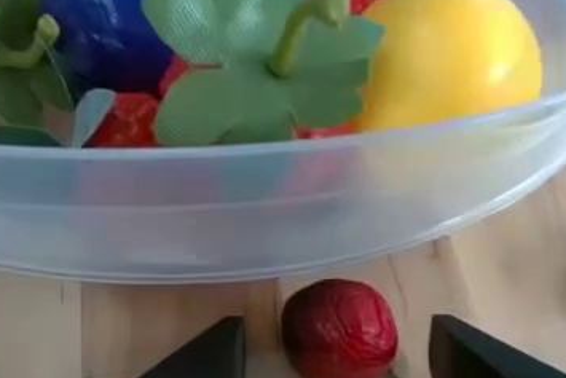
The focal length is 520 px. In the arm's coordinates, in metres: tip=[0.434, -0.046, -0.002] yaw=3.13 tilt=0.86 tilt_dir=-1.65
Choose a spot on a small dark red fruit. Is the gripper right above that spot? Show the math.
Small dark red fruit: at (340, 332)
Spot straight below the gripper: (344, 339)
Error right in the image ~ -0.003 m
Error up in the image ~ -0.003 m
Image right, in the arm's axes = (cos(yaw), sin(yaw)) = (cos(3.13), sin(3.13)) = (-1.000, 0.012)
Image up, in the arm's axes = (-sin(yaw), cos(yaw)) = (-0.012, -1.000)
Move = error right * image right + error up * image up = -0.003 * (-1.000, 0.012) + (-0.003) * (-0.012, -1.000) = (0.003, 0.003) m
New position = tip + move = (0.434, -0.046) + (0.003, 0.003) = (0.437, -0.043) m
Distance to move = sqrt(0.003**2 + 0.003**2) = 0.004 m
Lined up (within 0.02 m)? 0.004 < 0.02, so yes
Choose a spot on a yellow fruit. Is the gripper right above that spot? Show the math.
Yellow fruit: at (448, 51)
Spot straight below the gripper: (344, 339)
Error right in the image ~ 0.014 m
Error up in the image ~ 0.039 m
Image right, in the arm's axes = (cos(yaw), sin(yaw)) = (cos(3.13), sin(3.13)) = (-1.000, 0.012)
Image up, in the arm's axes = (-sin(yaw), cos(yaw)) = (-0.012, -1.000)
Move = error right * image right + error up * image up = 0.014 * (-1.000, 0.012) + 0.039 * (-0.012, -1.000) = (-0.014, -0.039) m
New position = tip + move = (0.434, -0.046) + (-0.014, -0.039) = (0.420, -0.085) m
Distance to move = sqrt((-0.014)**2 + (-0.039)**2) = 0.041 m
Lined up (within 0.02 m)? 0.041 >= 0.02, so no
